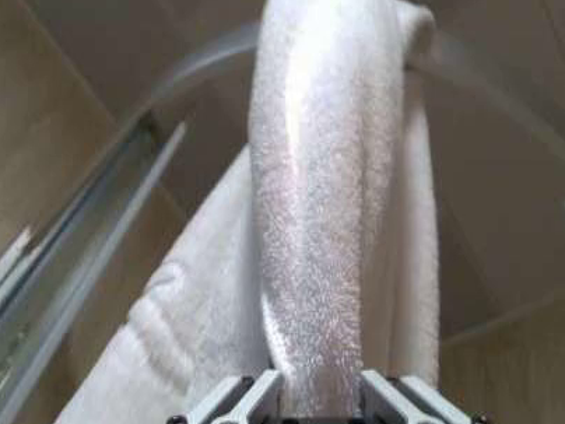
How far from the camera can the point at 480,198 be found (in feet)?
3.158

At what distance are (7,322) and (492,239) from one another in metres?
0.926

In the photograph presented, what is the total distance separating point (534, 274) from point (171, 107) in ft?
2.741

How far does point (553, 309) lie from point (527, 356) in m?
0.103

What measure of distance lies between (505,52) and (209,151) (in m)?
0.644

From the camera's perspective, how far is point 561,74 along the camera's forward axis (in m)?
0.860

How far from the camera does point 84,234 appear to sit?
0.469 m

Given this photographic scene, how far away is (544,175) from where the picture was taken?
0.917 metres

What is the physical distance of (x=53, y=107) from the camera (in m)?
1.013

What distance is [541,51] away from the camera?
33.44 inches

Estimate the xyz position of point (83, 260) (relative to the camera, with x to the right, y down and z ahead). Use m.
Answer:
(-0.192, 0.035, 0.439)

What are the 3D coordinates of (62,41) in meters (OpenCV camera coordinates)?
(-0.507, -0.294, 1.053)

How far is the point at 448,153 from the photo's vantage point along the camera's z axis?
3.074 feet

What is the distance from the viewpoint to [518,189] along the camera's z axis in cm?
93.8

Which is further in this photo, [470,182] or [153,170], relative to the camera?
[470,182]

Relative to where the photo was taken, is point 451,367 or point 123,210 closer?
point 123,210

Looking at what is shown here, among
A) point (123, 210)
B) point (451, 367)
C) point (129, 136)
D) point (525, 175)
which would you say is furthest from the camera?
point (451, 367)

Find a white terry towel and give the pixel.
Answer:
(327, 223)
